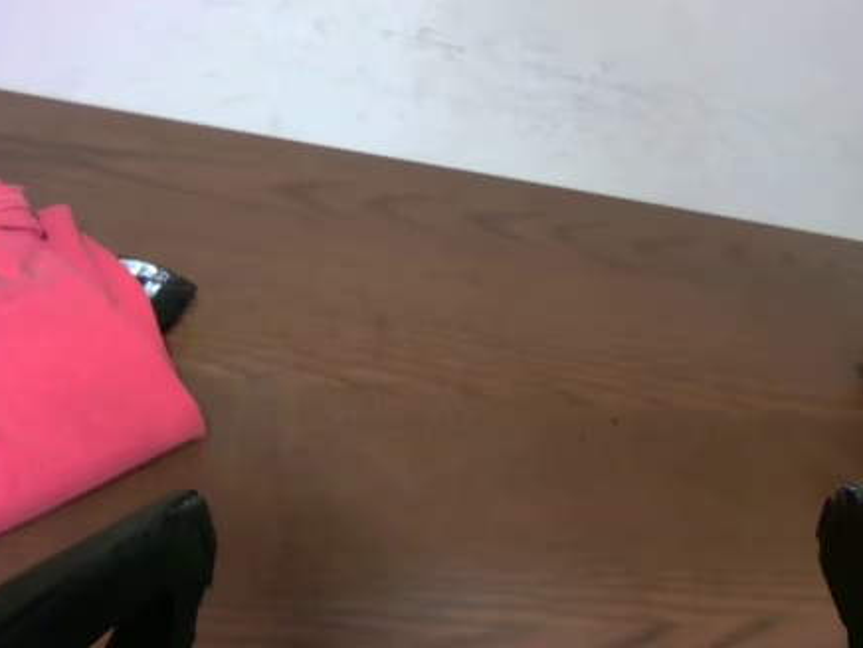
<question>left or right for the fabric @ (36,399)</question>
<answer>Left</answer>
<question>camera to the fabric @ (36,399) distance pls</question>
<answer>35.3 centimetres</answer>
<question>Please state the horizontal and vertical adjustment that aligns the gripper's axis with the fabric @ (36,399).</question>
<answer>Left: 26.7 centimetres, down: 13.6 centimetres</answer>
